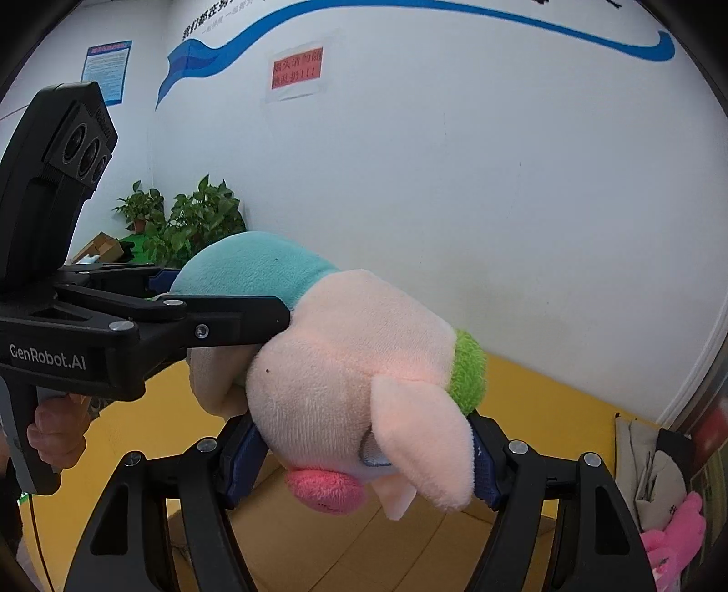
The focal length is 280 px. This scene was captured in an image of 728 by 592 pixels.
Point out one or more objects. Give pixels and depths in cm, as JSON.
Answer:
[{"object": "cardboard box", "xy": [346, 542], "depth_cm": 29.4}]

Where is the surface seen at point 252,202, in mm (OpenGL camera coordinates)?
(-427, 442, -993)

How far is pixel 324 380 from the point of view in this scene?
7.7 cm

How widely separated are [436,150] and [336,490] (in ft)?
2.23

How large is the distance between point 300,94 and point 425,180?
0.50 metres

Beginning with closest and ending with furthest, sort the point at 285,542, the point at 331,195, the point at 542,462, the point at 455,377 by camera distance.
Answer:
the point at 542,462, the point at 455,377, the point at 285,542, the point at 331,195

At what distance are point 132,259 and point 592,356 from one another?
1.93 m

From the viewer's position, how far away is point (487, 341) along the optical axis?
2.286 ft

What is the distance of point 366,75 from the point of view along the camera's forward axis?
54.0 centimetres

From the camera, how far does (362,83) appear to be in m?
0.56

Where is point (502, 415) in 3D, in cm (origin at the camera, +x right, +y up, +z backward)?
(30.1, -21.5, -50.7)

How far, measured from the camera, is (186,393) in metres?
0.50

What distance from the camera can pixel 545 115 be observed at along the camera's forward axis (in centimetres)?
37.4

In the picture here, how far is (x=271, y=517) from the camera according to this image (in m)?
0.31

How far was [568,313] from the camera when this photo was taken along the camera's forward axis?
0.53 metres

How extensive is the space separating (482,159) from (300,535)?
77.7 cm

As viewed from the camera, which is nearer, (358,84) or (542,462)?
(542,462)

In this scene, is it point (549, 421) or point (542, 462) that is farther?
point (549, 421)
